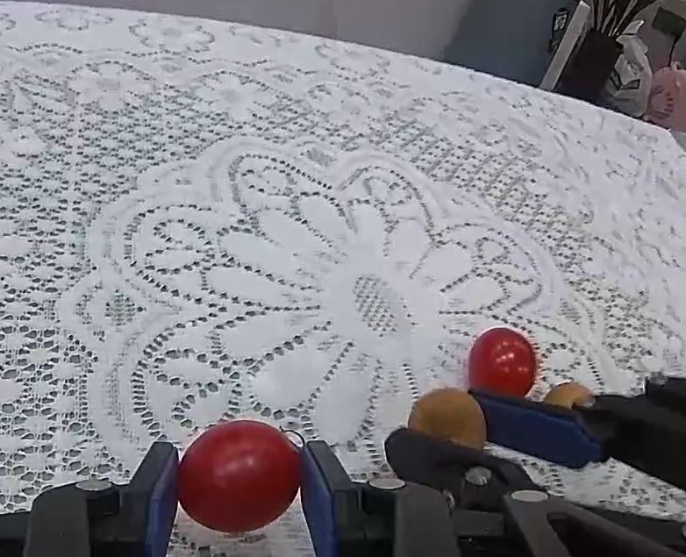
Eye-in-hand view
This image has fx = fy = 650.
In camera coordinates, the red ball fruit at column 238, row 475 has a depth of 0.14 metres.
Point column 225, row 446 is at a depth of 0.14 metres.
Point column 374, row 439 has a depth from the camera of 0.23 metres.
Point column 123, row 479 lies at roughly 0.19 metres from the camera.
Between point column 556, row 28 and point column 581, row 55, the greater distance from the camera belongs to point column 581, row 55.
